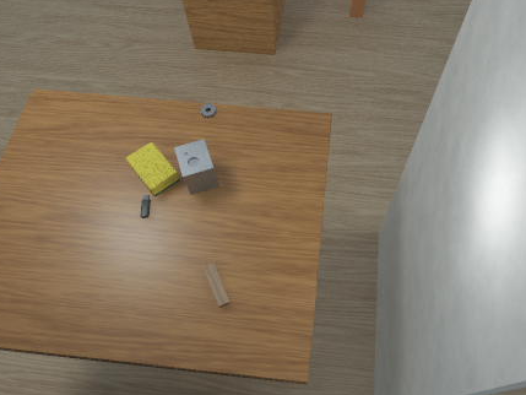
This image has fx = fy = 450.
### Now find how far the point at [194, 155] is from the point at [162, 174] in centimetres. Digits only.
9.0

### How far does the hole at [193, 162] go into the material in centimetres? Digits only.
0.6

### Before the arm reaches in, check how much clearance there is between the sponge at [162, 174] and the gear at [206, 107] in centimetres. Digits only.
14.0

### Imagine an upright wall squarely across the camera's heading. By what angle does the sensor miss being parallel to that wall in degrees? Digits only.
61

